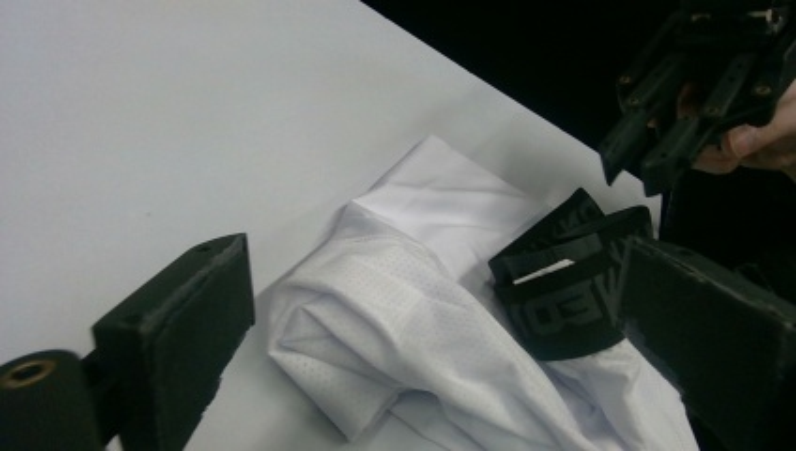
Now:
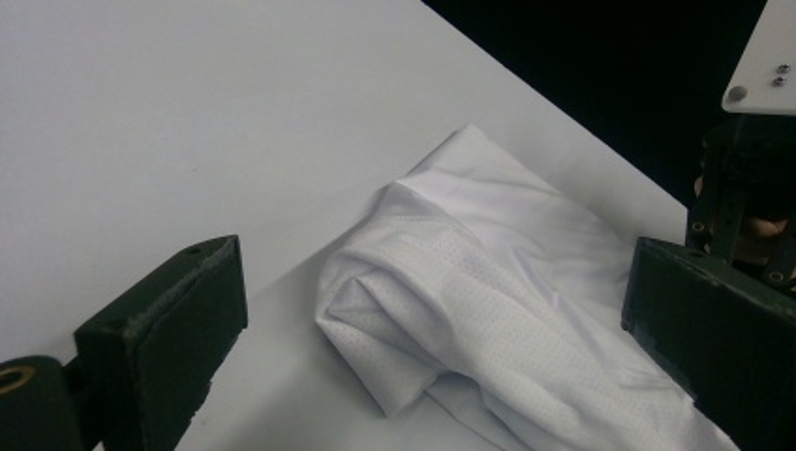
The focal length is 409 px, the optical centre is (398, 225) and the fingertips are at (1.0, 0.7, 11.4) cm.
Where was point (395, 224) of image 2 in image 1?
[341, 248]
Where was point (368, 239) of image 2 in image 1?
[312, 267]
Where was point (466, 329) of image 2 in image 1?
[414, 344]
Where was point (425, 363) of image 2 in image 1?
[381, 383]
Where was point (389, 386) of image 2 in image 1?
[347, 411]
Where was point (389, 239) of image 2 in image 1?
[334, 263]
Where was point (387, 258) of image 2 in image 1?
[329, 284]
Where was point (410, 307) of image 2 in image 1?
[357, 329]
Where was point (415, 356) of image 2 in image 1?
[370, 377]
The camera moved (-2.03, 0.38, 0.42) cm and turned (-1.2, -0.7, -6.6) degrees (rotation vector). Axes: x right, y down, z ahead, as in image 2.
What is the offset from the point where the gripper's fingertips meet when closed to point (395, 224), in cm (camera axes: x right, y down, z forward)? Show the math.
Match in image 1: (341, 248)
Lens distortion: small
Corrected for the turn = (341, 248) rotated by (1.2, 0.7, 6.6) degrees = (344, 233)
Parallax in x = 344 - 395 = -51 px
Pixels from centre = 344 - 398 = -54 px
Depth = (focal length * move right - pixels from centre * move ahead) / parallax = (409 * (-2.03) - (-54) * 0.42) / (-51) = (-830.27 - (-22.68)) / (-51) = -807.59 / (-51) = 15.8 cm
Right of the camera = (x - centre x) * depth / focal length = (395 - 398) * 15.8 / 409 = -0.1 cm
Down from the camera = (y - centre y) * depth / focal length = (224 - 225) * 15.8 / 409 = 0.0 cm
From the fingertips = (right, down, depth) - fingertips = (-0.1, 0.0, 15.8) - (1.0, 0.7, 11.4) = (-1.1, -0.7, 4.4) cm
Between the fingers? no
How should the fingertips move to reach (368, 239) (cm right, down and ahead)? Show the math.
Match in image 1: (312, 267)
Lens distortion: small
Corrected for the turn = (312, 267) rotated by (1.2, 0.7, 6.6) degrees = (314, 248)
Parallax in x = 314 - 368 = -54 px
Pixels from centre = 314 - 398 = -84 px
Depth = (focal length * move right - pixels from centre * move ahead) / parallax = (409 * (-2.03) - (-84) * 0.42) / (-54) = (-830.27 - (-35.28)) / (-54) = -794.99 / (-54) = 14.7 cm
Right of the camera = (x - centre x) * depth / focal length = (368 - 398) * 14.7 / 409 = -1.1 cm
Down from the camera = (y - centre y) * depth / focal length = (239 - 225) * 14.7 / 409 = 0.5 cm
From the fingertips = (right, down, depth) - fingertips = (-1.1, 0.5, 14.7) - (1.0, 0.7, 11.4) = (-2.1, -0.2, 3.3) cm
Between the fingers? no
